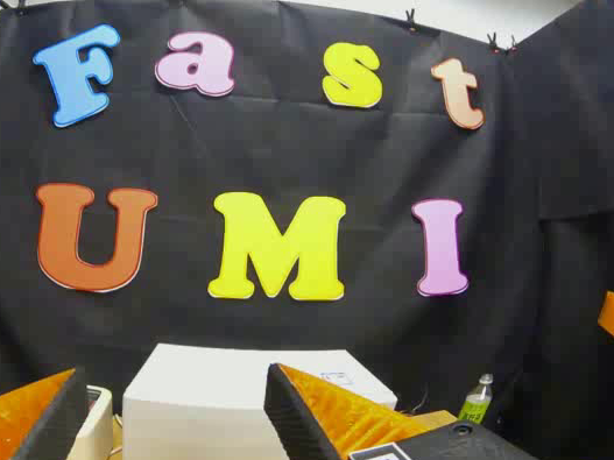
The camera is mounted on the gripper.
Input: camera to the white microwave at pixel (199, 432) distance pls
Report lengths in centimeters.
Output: ~42.1 centimeters
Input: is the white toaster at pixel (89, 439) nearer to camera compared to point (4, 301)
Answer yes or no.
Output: yes
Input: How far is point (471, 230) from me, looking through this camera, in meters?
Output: ~1.027 meters
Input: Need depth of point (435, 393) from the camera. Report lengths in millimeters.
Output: ~946 millimeters
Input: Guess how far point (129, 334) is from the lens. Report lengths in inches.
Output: ~30.8 inches
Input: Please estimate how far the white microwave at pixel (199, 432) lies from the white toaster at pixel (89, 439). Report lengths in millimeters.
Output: ~169 millimeters
